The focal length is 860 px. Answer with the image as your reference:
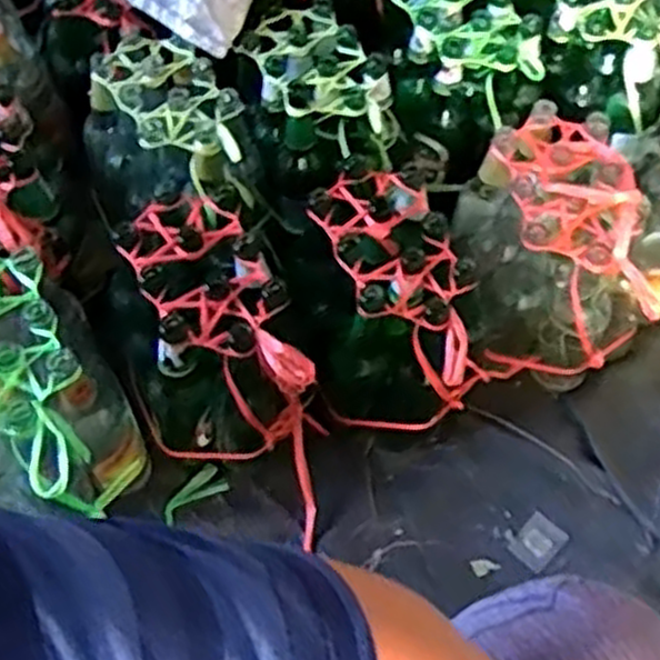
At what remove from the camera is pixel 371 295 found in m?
0.876

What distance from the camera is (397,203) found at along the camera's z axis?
96.1 cm

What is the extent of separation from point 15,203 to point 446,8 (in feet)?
1.996

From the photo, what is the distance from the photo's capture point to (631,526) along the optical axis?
1009 millimetres

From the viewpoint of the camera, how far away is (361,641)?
0.310 meters

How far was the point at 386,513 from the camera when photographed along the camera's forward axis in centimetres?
100.9

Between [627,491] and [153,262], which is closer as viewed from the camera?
[153,262]

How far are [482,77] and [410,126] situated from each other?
0.115 m

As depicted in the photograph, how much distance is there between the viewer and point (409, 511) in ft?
3.332

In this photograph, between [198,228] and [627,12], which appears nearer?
[198,228]

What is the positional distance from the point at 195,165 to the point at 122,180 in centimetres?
11.0

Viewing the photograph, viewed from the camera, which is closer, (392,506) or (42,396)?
(42,396)

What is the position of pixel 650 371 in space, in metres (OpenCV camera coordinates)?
(0.407, 0.052, 1.094)

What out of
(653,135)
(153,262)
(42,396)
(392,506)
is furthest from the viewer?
(653,135)

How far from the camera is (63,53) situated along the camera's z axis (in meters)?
1.244

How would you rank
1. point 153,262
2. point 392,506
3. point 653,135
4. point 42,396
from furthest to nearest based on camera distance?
point 653,135 → point 392,506 → point 153,262 → point 42,396

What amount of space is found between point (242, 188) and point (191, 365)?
1.030 feet

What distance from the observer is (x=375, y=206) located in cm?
94.5

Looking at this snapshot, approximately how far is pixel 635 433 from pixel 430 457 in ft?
0.833

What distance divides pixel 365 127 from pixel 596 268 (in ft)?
1.118

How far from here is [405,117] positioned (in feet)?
3.807

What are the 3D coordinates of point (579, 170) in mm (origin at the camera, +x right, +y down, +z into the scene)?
(286, -183, 980)

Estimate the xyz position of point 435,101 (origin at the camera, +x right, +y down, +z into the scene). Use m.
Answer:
(0.138, -0.299, 1.113)
